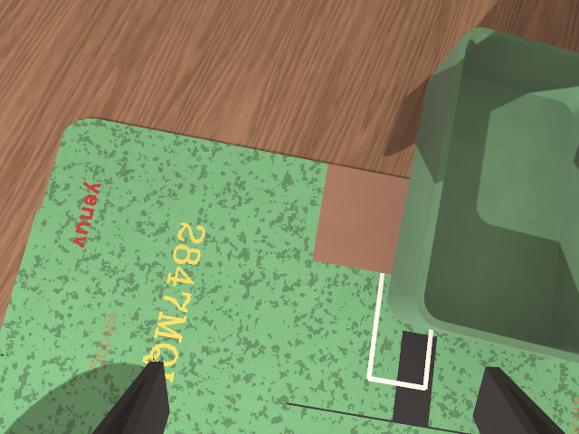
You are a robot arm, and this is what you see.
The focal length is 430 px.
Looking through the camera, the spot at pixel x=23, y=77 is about 207 millimeters away.
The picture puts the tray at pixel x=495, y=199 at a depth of 209 millimeters.
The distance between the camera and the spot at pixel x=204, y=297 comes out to 193 millimeters.
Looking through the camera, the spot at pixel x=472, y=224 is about 206 millimeters away.
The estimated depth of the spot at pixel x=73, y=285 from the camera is 189 millimeters.
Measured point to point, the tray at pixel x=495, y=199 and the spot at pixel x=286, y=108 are 113 millimeters apart.
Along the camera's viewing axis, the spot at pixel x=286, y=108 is 214 millimeters out.
